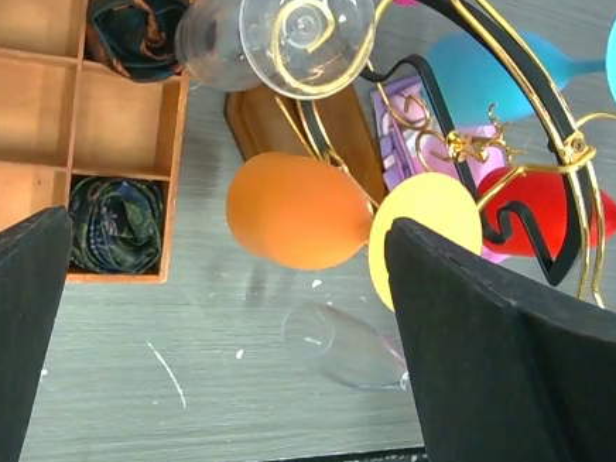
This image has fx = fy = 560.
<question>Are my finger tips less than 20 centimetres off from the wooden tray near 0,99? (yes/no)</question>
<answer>No.</answer>
